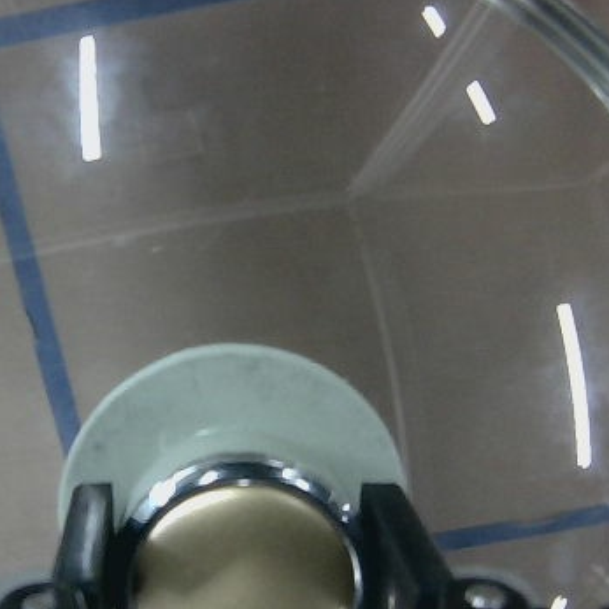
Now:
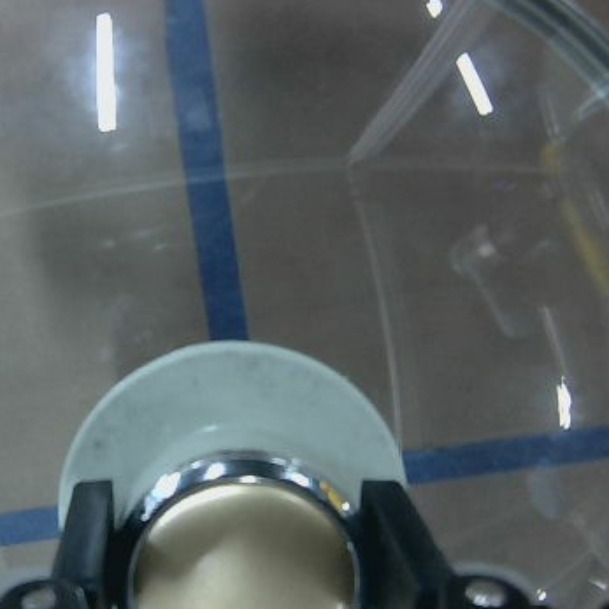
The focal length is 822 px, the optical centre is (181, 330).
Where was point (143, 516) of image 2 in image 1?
moved
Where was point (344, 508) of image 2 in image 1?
moved
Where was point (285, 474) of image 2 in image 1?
moved
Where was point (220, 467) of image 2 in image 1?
moved
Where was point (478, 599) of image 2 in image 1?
on the gripper
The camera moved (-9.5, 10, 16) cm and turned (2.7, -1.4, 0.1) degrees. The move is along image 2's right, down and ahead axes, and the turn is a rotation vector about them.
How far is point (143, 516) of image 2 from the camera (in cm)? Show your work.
In image 1: it moved, so can't triangulate
Estimated depth ≈ 14.5 cm
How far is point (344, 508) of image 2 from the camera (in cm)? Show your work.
In image 1: it moved, so can't triangulate
Estimated depth ≈ 14.4 cm
